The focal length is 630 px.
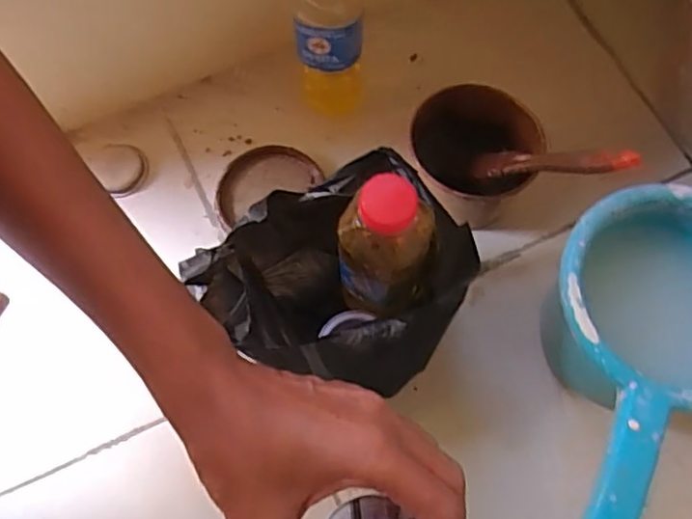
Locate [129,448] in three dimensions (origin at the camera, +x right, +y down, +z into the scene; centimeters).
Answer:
(-16.4, 14.3, 47.6)

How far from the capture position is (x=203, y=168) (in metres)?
0.561

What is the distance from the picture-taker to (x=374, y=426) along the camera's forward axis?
0.872 ft

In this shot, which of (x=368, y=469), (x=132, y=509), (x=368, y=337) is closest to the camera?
(x=368, y=469)

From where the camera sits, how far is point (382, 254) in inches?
14.49

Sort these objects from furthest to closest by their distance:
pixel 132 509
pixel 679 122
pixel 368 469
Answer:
pixel 679 122 → pixel 132 509 → pixel 368 469

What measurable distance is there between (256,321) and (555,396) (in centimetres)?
23.7

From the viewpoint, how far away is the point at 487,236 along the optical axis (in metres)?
0.532

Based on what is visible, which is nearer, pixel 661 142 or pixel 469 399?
pixel 469 399

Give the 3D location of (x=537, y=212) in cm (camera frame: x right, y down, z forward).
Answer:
(16.3, -4.0, 53.7)

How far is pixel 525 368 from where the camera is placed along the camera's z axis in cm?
48.5

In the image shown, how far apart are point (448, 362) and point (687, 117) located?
0.298 metres

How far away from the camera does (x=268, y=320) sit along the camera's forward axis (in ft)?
1.299

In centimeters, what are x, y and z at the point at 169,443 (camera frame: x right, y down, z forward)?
(-13.3, 13.9, 47.4)

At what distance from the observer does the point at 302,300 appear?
0.510 m

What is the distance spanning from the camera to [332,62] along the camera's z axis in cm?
49.8

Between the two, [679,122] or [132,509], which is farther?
[679,122]

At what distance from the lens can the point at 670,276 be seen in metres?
0.448

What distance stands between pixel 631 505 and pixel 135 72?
1.597ft

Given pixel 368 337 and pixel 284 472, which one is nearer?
pixel 284 472

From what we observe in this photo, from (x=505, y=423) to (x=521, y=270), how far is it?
12.4 centimetres

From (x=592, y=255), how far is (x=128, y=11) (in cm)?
39.2

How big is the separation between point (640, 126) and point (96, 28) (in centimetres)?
47.6
